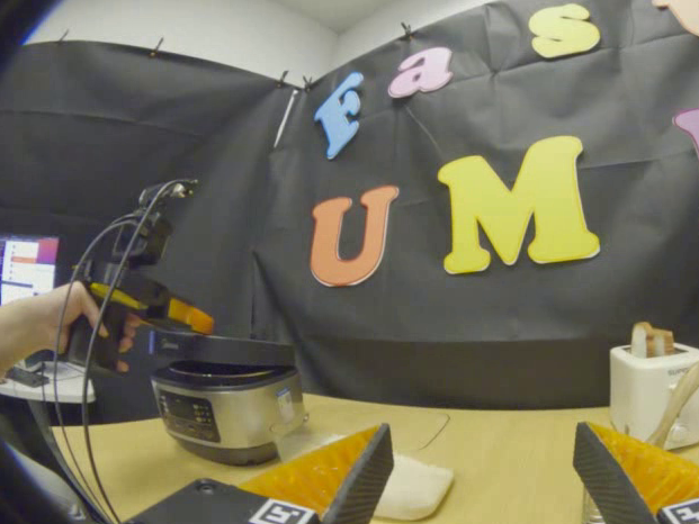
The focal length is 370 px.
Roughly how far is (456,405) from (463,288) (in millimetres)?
321

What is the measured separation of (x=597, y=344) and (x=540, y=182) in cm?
41.9

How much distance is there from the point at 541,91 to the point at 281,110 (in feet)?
3.76

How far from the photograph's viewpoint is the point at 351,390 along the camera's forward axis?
1027 millimetres

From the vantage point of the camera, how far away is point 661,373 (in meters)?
0.34

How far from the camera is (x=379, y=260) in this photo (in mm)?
1013

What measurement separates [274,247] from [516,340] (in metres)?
0.91

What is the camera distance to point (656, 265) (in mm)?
519

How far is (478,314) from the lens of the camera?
30.70 inches

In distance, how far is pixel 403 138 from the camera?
3.460ft

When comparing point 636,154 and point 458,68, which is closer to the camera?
point 636,154

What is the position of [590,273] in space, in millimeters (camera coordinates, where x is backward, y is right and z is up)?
(-613, 465, -18)

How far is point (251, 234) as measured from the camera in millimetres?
1400

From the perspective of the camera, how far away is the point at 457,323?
32.05 inches

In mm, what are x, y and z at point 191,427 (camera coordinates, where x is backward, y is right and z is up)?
(-497, -278, -275)

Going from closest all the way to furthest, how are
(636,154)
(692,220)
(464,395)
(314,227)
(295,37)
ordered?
(692,220) → (636,154) → (464,395) → (314,227) → (295,37)

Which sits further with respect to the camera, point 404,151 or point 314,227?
point 314,227

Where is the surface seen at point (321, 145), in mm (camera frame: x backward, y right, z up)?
(-1337, -130, 488)

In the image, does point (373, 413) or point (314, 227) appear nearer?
point (373, 413)

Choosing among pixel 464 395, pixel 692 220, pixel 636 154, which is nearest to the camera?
pixel 692 220

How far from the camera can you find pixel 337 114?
4.356 ft

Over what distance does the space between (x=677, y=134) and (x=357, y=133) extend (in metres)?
0.96

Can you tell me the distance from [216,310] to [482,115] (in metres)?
1.10
